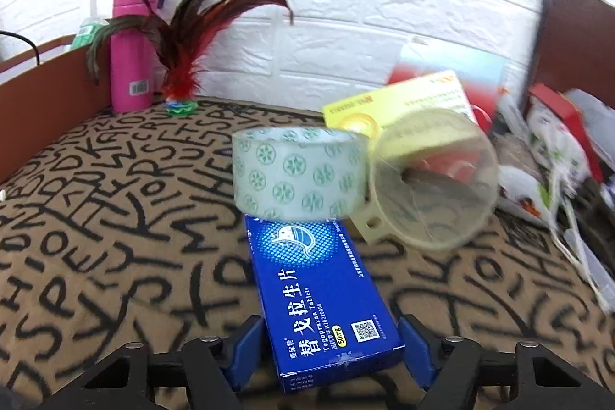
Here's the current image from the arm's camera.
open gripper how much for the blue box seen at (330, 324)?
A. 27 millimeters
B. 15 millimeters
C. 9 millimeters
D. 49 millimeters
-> D
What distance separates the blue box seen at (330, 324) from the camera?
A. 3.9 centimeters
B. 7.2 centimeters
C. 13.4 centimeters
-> C
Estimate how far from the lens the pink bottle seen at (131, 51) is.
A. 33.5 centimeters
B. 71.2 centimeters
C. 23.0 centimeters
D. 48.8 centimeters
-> A
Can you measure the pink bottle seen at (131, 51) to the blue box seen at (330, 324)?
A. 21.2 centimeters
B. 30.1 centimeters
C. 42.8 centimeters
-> C
